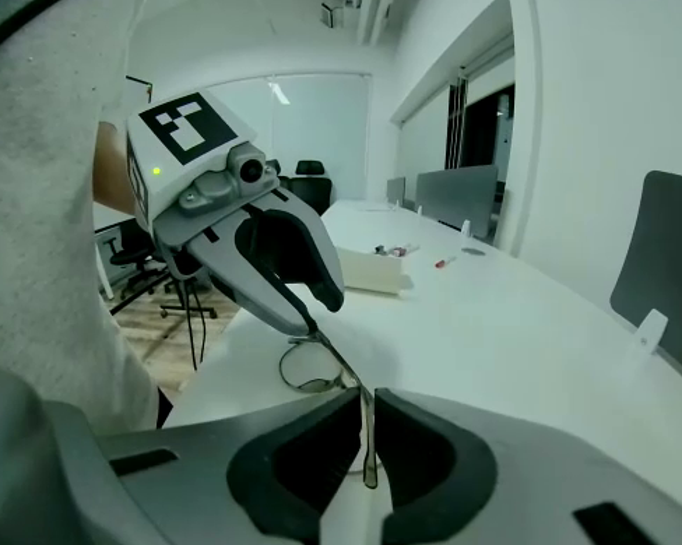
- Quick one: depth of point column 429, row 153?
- Depth: 156.9 centimetres.
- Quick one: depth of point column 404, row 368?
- Depth: 17.4 centimetres.
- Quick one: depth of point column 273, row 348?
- Depth: 20.3 centimetres.
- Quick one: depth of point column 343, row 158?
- Depth: 247.2 centimetres.
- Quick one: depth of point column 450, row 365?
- Depth: 17.2 centimetres.
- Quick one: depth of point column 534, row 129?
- Depth: 40.7 centimetres.
